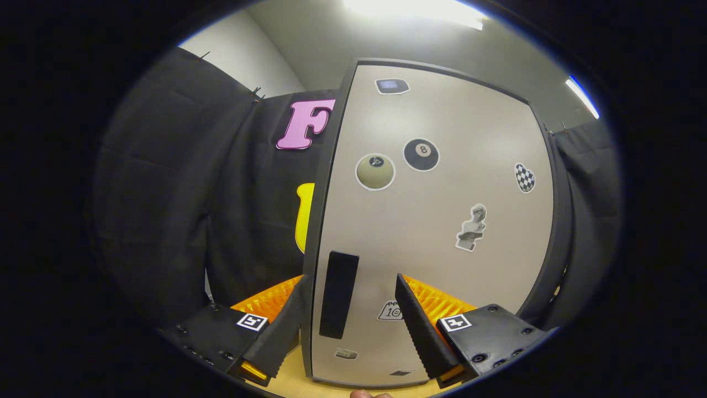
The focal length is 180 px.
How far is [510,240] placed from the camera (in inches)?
6.86

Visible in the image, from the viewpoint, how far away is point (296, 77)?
171.2 centimetres

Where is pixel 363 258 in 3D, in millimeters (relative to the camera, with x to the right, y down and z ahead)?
(6, 69, 198)

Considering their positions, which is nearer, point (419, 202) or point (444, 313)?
point (444, 313)

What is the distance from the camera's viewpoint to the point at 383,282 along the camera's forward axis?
0.193 meters

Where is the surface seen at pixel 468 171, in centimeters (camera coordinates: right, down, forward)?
(13.5, -4.9, 19.0)

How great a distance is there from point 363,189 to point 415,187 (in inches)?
2.32

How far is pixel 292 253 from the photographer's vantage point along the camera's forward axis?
2.163ft

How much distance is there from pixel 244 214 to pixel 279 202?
0.672ft

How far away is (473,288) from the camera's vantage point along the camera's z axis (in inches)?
6.99

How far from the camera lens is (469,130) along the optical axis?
0.635 ft

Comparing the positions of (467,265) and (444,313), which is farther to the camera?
(467,265)

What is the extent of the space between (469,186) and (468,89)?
0.672 feet

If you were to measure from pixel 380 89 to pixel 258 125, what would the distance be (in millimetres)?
845

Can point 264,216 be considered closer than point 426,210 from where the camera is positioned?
No

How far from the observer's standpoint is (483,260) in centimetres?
17.9

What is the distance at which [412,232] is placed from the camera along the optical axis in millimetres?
194

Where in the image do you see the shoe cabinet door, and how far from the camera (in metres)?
(441,221), 0.191 metres
